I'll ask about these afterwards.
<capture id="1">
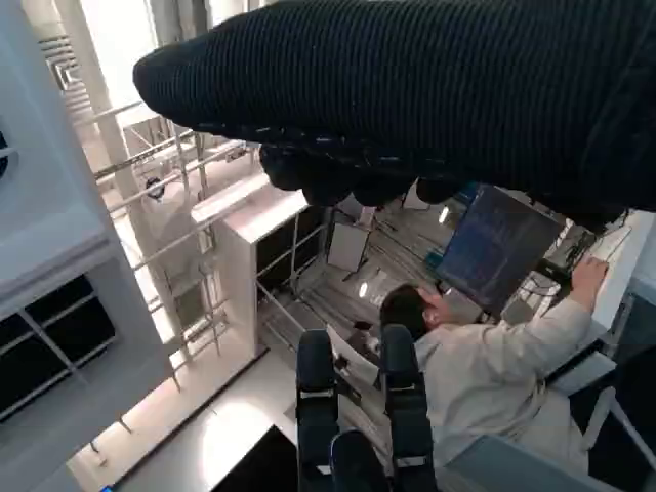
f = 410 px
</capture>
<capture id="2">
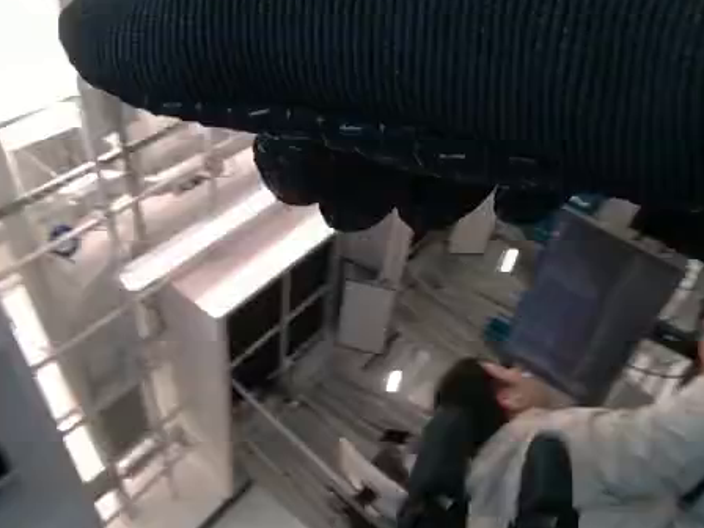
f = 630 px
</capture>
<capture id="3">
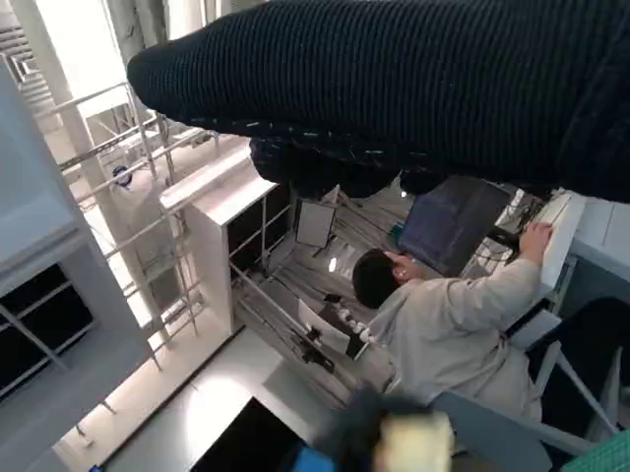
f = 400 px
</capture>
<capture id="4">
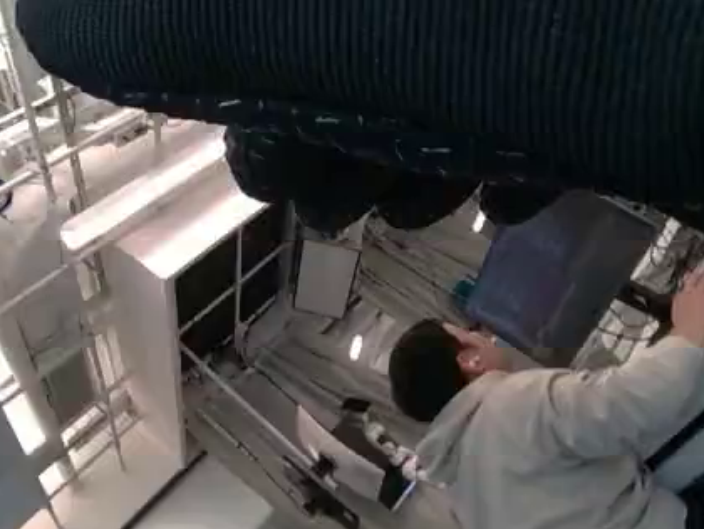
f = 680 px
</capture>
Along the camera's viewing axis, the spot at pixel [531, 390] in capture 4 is 1105 millimeters out.
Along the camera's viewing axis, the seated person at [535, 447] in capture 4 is 1073 millimeters out.
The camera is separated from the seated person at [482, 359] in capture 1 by 1024 millimeters.
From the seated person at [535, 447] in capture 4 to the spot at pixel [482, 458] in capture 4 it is 95 millimeters.
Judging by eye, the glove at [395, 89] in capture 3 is 65 millimeters from the camera.
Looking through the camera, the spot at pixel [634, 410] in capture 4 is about 977 millimeters away.
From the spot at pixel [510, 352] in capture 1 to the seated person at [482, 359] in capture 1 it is 72 millimeters.
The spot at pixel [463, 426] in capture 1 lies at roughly 1022 millimeters from the camera.
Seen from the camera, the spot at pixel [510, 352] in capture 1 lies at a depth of 987 millimeters.
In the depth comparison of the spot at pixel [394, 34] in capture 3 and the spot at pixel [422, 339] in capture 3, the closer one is the spot at pixel [394, 34] in capture 3.
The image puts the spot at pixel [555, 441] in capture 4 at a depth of 1052 millimeters.
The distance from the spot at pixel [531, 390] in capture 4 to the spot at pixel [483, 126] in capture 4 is 1098 millimeters.
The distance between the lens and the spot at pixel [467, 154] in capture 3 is 65 millimeters.
